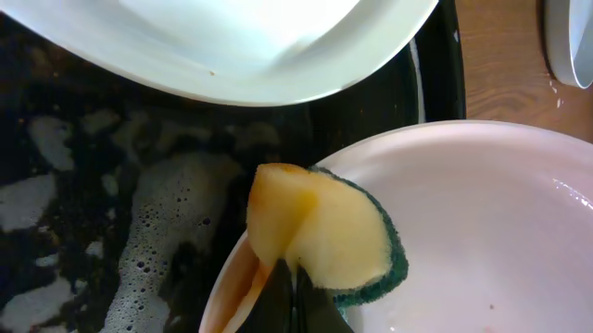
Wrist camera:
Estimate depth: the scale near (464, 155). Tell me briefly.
I can't find the scale in this picture.

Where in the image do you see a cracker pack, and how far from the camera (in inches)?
I can't find the cracker pack in this picture.

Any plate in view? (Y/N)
Y

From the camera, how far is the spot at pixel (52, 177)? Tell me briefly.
Roughly 3.1 inches from the viewpoint.

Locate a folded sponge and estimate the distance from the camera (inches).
(323, 230), 3.1 inches

